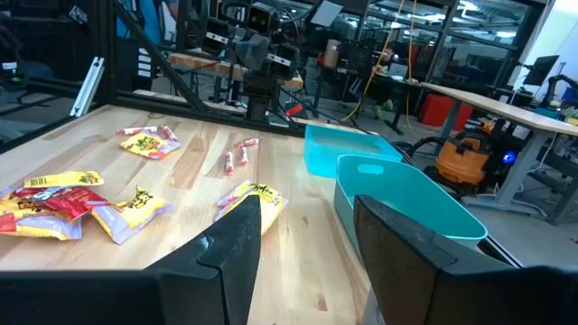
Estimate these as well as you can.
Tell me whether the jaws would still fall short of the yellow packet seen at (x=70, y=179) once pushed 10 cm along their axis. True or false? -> True
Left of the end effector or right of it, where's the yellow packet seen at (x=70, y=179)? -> Left
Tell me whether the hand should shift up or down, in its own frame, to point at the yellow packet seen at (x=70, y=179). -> Down
